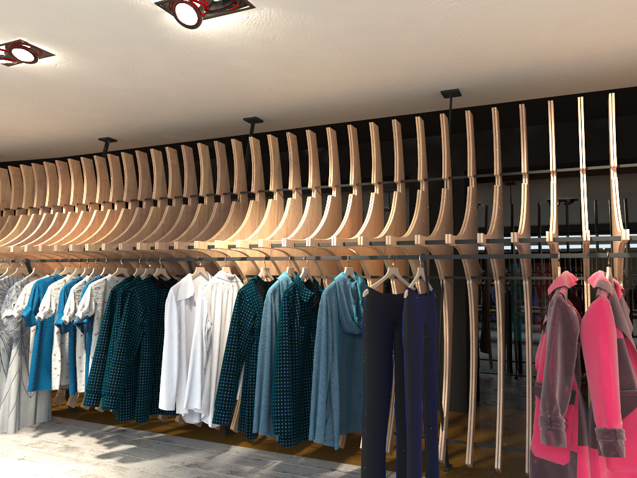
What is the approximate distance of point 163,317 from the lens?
430cm

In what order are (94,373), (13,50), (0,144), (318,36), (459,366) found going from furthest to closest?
1. (0,144)
2. (459,366)
3. (94,373)
4. (13,50)
5. (318,36)

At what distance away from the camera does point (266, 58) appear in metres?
3.76

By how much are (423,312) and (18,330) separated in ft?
11.2

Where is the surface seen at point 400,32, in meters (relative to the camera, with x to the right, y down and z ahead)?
(0.50, -1.20, 3.35)

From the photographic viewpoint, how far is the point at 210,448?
13.8 feet

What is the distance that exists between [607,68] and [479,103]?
1003 mm

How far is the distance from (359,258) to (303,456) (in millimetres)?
1609

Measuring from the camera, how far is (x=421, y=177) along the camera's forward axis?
4.11m

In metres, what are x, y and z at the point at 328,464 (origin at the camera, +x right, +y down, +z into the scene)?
(0.07, 1.64, 3.86)

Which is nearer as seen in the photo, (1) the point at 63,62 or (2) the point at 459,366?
(1) the point at 63,62

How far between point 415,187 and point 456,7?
10.3ft

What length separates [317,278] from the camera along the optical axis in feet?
14.9

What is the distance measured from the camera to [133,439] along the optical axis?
4400 mm

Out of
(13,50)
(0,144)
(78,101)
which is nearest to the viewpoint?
(13,50)

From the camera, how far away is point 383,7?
305 centimetres

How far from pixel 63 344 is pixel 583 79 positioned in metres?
4.54

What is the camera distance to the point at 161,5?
3073 mm

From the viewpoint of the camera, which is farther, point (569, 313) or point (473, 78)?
point (473, 78)

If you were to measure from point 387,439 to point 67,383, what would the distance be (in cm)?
262

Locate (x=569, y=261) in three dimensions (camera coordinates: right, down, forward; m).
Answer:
(2.59, 0.33, 5.70)

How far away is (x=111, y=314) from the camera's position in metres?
4.11

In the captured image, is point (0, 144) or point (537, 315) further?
point (0, 144)
